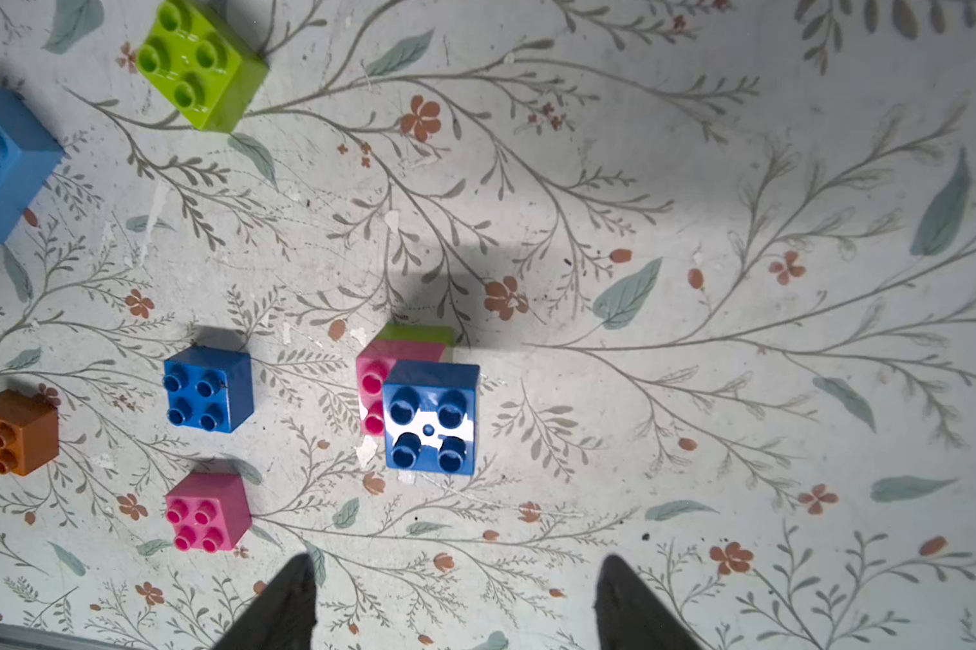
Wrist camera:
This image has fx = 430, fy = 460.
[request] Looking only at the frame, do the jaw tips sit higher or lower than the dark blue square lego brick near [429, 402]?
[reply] lower
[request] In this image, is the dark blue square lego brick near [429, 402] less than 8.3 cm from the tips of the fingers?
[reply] yes
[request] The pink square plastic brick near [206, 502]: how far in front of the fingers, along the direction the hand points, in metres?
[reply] 0.099
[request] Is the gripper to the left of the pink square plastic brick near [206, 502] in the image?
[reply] no
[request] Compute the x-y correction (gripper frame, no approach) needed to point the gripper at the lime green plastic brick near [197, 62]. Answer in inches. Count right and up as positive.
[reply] -3.8, 3.9
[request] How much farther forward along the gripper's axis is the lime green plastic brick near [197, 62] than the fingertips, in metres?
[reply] 0.117
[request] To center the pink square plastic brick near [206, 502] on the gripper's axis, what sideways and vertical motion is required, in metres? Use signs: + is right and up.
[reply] -0.132, -0.085
